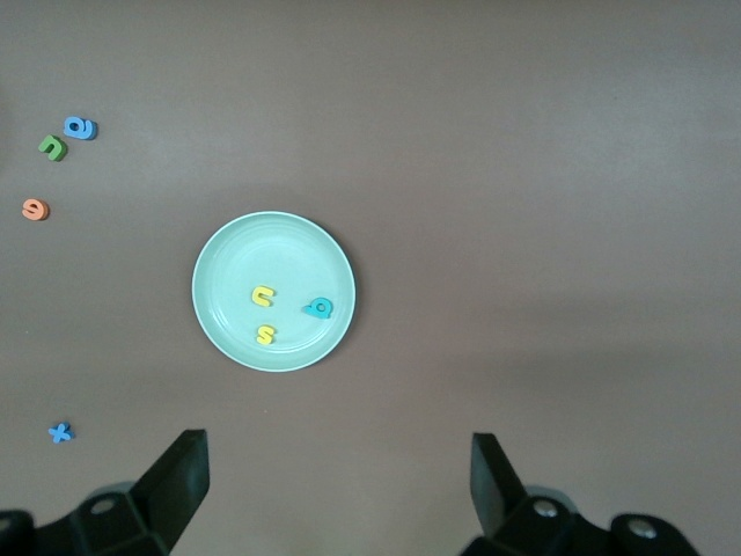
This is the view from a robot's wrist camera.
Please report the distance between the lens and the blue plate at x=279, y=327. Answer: I'd say 57.2 centimetres.
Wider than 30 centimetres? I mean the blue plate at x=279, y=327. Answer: No.
